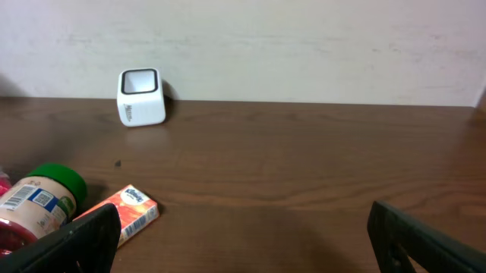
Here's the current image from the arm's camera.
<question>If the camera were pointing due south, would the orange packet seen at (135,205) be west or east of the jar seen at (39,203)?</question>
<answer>west</answer>
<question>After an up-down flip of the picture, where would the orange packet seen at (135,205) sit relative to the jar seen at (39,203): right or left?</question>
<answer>right</answer>
